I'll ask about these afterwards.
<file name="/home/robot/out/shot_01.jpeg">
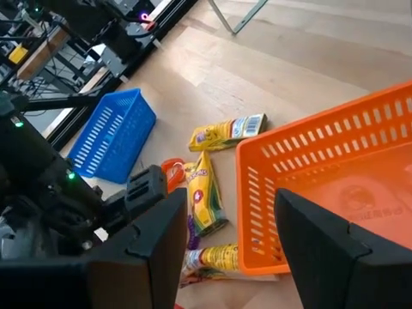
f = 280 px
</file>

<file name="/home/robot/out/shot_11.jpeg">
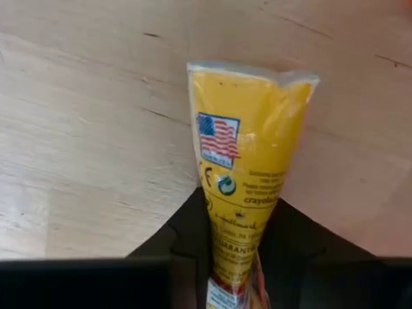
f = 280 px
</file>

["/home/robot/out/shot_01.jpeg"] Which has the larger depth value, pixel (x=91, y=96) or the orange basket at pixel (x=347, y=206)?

pixel (x=91, y=96)

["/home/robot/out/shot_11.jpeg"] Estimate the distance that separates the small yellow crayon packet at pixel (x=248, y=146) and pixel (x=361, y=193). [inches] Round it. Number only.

2

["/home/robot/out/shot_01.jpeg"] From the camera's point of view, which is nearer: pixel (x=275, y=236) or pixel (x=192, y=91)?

pixel (x=275, y=236)

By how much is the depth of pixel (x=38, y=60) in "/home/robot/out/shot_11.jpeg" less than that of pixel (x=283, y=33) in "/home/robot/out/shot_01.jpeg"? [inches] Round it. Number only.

12

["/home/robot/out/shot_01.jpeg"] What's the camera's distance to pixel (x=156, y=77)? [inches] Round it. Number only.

22

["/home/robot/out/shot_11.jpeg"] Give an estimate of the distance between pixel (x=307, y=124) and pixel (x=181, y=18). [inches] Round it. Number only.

2

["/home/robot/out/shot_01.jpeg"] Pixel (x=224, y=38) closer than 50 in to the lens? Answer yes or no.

yes

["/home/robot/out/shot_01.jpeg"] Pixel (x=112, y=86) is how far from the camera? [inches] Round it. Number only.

25

